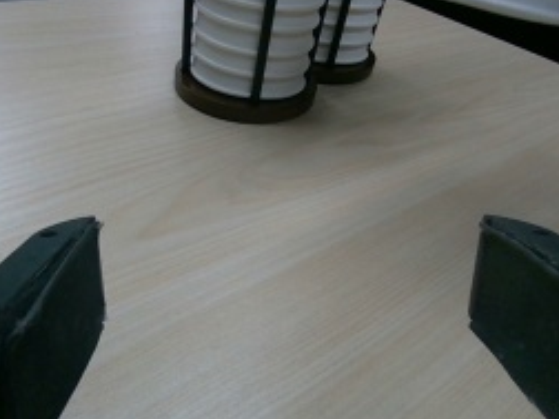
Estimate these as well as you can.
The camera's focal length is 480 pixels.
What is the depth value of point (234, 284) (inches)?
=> 8.5in.
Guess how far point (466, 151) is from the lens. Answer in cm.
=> 34.9cm.
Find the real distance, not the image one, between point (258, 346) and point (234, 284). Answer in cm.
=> 3.3cm.
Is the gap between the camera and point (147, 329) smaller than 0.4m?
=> Yes.
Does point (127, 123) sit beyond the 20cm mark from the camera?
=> Yes.
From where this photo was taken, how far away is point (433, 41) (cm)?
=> 52.8cm.
